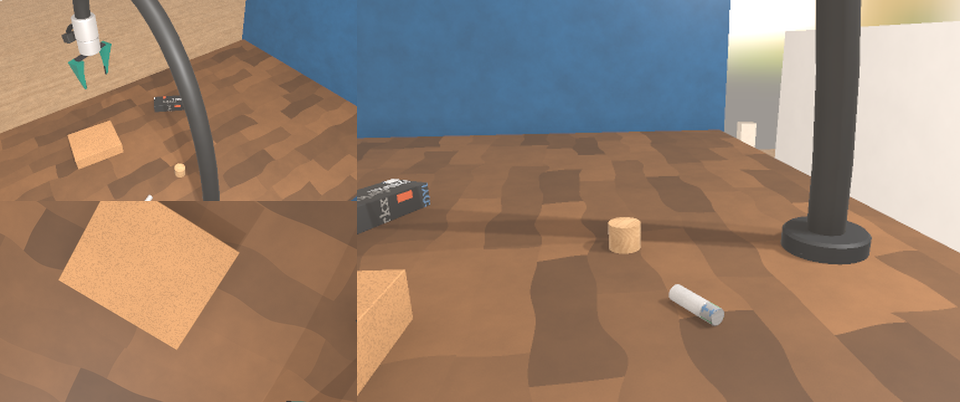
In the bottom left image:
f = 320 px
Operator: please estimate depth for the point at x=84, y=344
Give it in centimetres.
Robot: 40.3 centimetres
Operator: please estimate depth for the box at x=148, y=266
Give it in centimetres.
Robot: 33.8 centimetres
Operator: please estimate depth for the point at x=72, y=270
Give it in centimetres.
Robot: 34.2 centimetres
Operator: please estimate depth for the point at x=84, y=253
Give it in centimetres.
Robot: 33.8 centimetres
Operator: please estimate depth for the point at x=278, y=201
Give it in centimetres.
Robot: 36.1 centimetres
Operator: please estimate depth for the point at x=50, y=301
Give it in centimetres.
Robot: 39.4 centimetres
